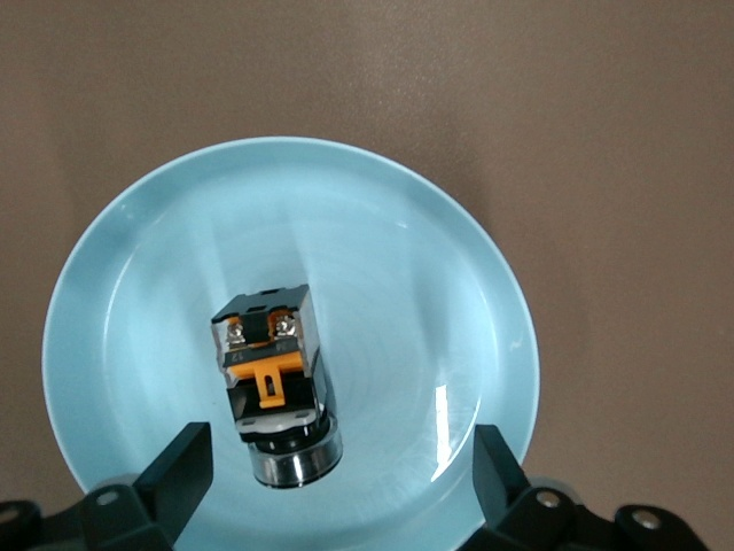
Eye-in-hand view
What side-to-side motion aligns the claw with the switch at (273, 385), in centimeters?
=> 2.2 cm to the left.
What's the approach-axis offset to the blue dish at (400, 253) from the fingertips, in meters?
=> 0.016 m.
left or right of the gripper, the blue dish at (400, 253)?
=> Right.
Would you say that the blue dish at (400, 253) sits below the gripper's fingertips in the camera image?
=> No.
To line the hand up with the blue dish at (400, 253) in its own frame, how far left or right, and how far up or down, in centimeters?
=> 2.2 cm to the right, 7.2 cm up.
